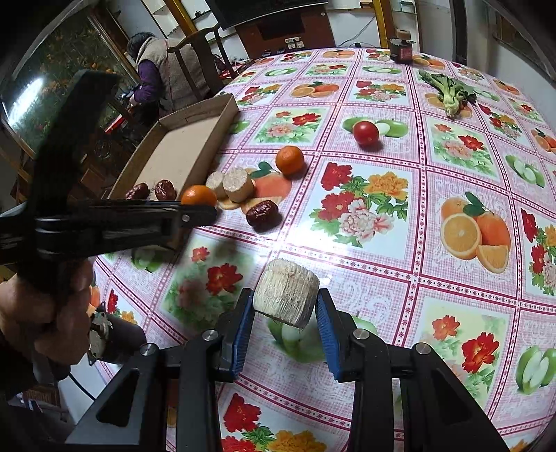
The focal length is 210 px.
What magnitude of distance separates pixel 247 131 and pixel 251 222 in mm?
189

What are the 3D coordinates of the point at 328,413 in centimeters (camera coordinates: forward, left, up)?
(11.8, -3.3, -13.0)

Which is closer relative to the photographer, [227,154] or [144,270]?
[144,270]

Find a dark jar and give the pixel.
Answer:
[402, 45]

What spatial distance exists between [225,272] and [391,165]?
204 millimetres

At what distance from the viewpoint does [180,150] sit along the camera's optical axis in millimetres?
336

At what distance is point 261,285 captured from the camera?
0.108 metres

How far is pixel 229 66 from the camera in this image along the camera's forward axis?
3.640 ft

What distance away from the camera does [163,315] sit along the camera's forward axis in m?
0.201

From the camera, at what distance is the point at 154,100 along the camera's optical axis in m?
0.965

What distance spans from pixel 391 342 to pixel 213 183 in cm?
24.1

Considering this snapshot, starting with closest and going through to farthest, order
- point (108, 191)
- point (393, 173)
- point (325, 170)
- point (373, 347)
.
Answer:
point (373, 347), point (393, 173), point (325, 170), point (108, 191)

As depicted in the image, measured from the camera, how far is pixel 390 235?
0.166 m

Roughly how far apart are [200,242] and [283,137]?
176 millimetres

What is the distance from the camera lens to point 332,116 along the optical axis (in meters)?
0.265

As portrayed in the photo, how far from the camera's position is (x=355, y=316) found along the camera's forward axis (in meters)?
0.148

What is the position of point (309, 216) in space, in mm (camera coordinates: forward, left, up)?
(200, -24, 21)

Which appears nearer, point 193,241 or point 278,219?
point 278,219
